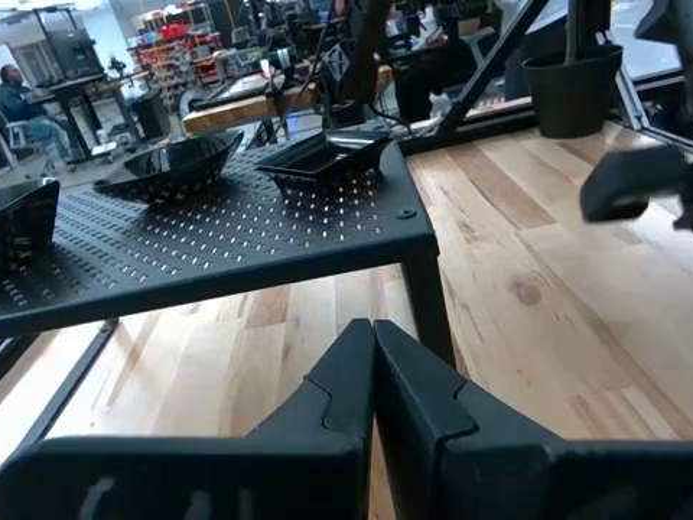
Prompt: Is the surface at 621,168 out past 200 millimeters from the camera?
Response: yes

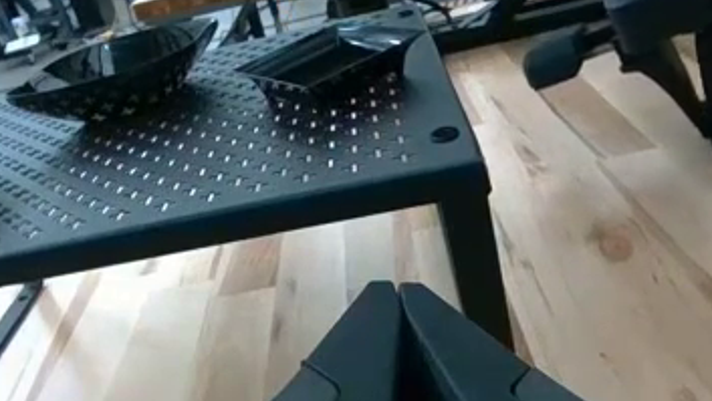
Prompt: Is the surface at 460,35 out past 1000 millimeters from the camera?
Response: no

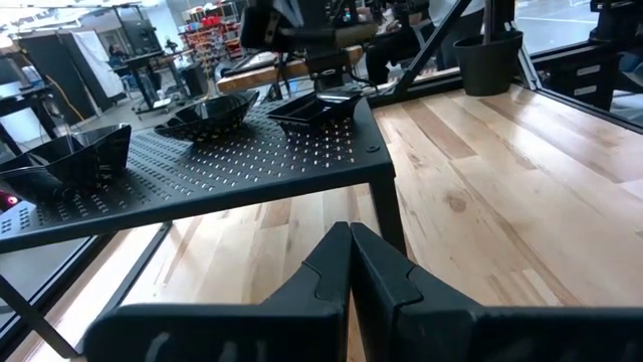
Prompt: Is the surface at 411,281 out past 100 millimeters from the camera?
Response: no

